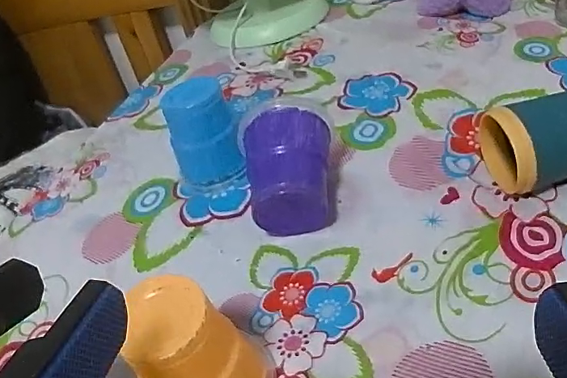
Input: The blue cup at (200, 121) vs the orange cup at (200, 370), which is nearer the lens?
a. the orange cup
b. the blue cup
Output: a
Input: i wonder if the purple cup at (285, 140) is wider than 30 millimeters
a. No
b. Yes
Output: b
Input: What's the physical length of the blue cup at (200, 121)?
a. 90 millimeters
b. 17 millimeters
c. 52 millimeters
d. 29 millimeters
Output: a
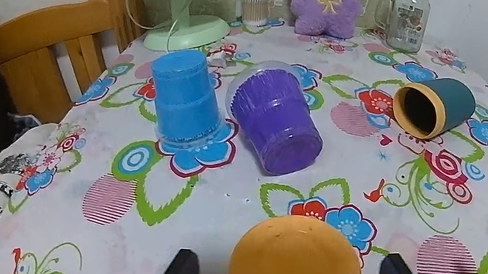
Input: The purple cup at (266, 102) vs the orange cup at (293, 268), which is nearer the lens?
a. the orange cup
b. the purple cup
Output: a
